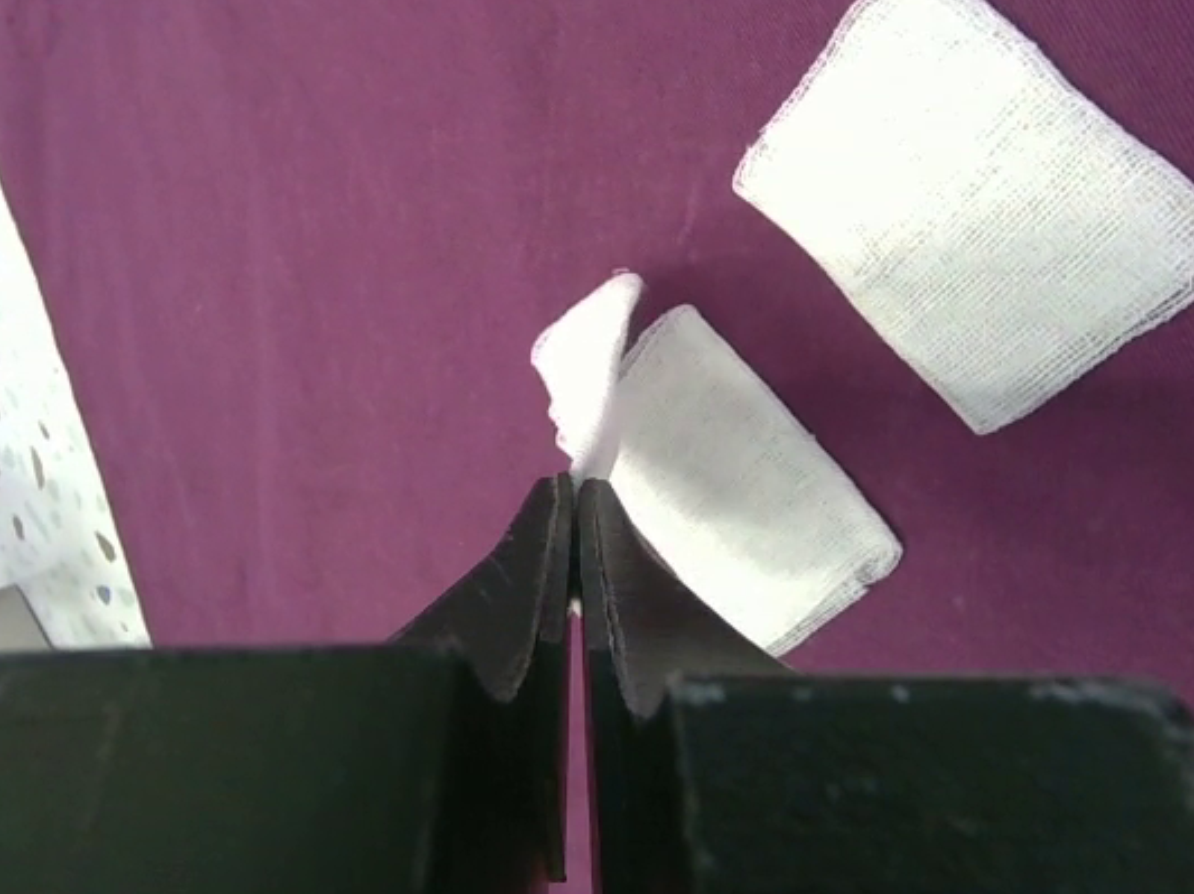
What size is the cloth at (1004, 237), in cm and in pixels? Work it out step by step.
Physical size ≈ 6.8 cm
Endpoints: (810, 69), (1125, 342)
Apparent size = √((1125 - 810)² + (342 - 69)²) = 417 px
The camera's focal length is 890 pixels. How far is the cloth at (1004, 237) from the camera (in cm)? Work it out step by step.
Depth = focal length × physical size / apparent size = 890 × 6.8 / 417 = 14.5 cm
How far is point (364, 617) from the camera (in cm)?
30.1
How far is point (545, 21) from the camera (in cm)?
18.5
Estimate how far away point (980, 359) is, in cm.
15.0
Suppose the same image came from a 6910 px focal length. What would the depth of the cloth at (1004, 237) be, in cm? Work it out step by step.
Depth = focal length × physical size / apparent size = 6910 × 6.8 / 417 = 112.7 cm
